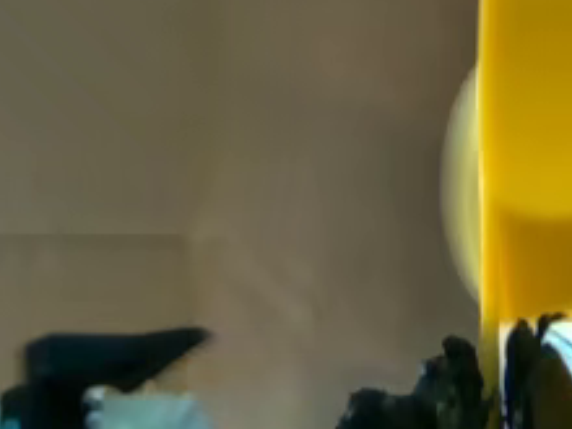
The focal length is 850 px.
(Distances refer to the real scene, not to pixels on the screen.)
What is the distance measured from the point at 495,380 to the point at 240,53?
3.147ft

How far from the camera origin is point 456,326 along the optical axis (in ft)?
1.786

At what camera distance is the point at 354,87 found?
70.8 cm

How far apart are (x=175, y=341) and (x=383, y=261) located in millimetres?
223

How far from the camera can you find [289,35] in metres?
0.860

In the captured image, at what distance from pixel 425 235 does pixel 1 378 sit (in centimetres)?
70.6

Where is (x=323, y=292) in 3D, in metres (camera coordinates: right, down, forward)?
(0.036, 0.066, 0.752)

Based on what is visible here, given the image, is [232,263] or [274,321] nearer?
[274,321]

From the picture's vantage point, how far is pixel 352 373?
0.694m

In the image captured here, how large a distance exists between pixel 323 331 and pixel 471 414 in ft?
2.203

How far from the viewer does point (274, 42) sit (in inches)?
35.51

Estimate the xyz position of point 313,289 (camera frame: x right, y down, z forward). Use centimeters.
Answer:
(2.8, 6.6, 77.8)

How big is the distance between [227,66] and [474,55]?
22.73 inches

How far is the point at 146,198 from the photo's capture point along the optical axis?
110.8 cm

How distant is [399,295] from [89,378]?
0.233 meters

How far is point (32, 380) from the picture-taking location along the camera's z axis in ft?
1.522

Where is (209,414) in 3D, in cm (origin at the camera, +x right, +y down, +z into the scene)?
(-8.2, 23.1, 106.3)

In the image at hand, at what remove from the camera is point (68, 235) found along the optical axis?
1.099 meters

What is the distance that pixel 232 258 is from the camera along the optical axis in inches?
39.51
